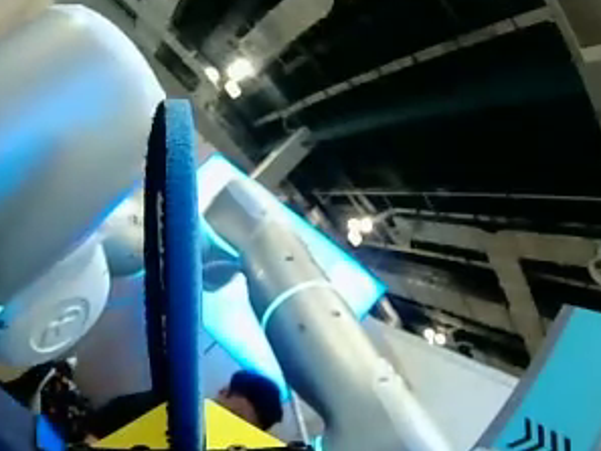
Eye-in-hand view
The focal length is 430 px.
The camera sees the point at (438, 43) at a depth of 5.65 m.
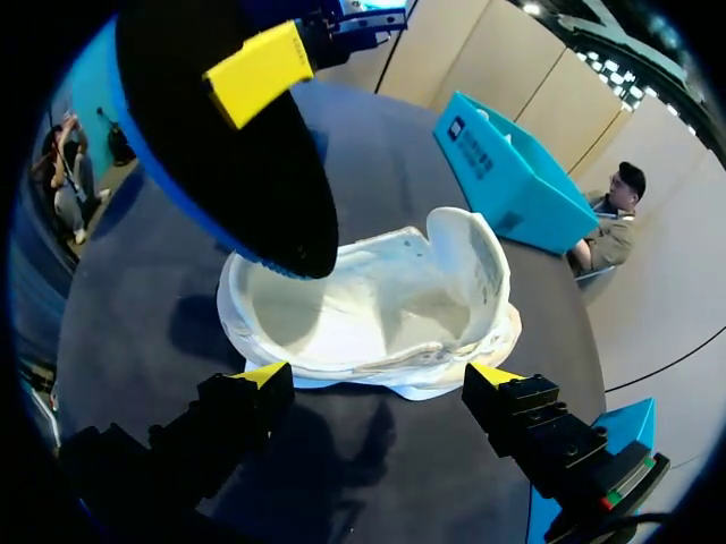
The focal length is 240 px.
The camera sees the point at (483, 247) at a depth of 0.11 m.
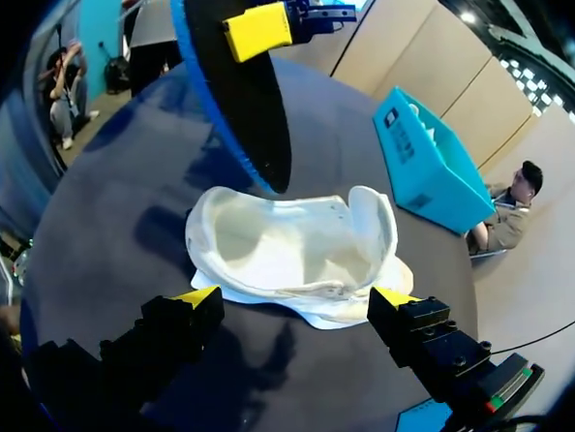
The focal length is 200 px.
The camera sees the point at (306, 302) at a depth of 0.17 m.
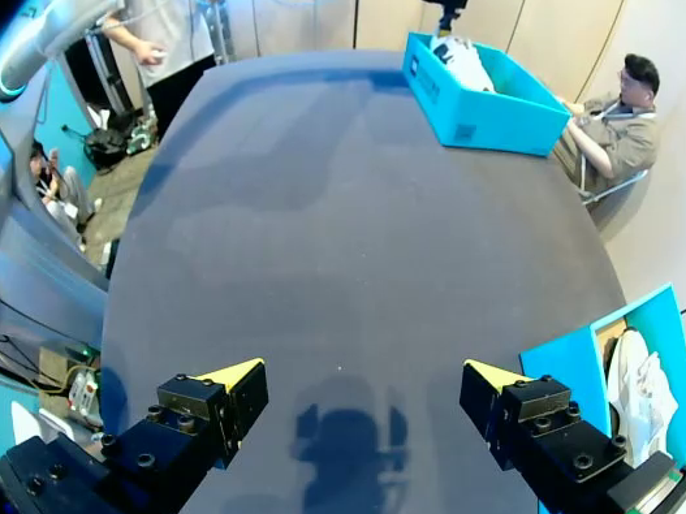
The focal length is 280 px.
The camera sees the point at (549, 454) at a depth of 0.04 m.
